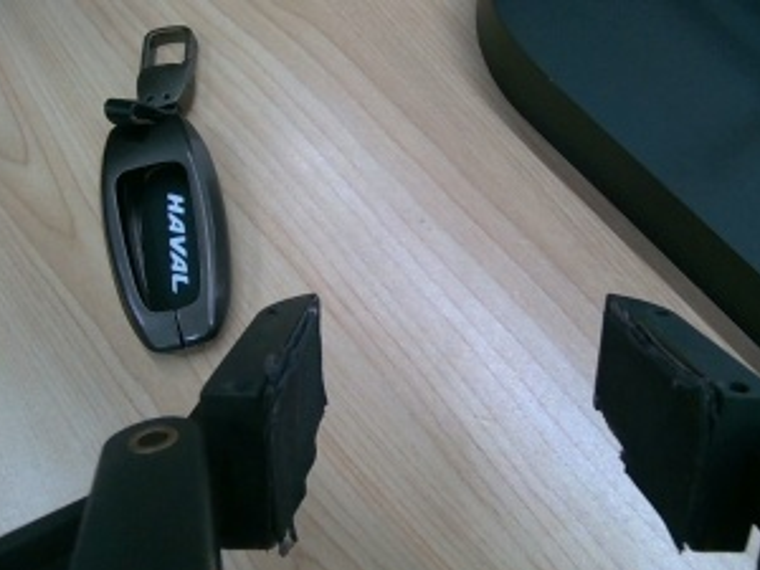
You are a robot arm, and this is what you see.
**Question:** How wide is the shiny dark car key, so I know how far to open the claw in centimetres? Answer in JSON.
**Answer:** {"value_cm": 3.8}

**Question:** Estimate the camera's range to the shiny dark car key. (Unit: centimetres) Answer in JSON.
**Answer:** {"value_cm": 19.5}

